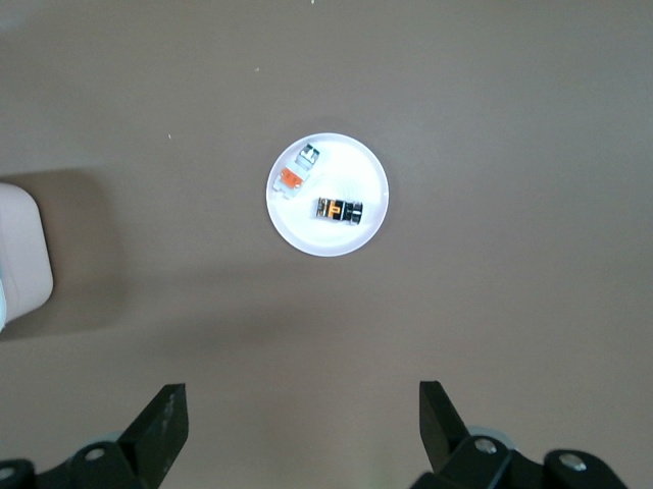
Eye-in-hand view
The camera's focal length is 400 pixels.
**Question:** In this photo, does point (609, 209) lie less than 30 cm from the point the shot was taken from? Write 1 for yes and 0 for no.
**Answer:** 0

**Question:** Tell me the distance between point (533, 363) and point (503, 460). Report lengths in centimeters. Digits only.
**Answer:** 63.5

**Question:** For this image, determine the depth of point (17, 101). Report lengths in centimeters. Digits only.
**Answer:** 59.5

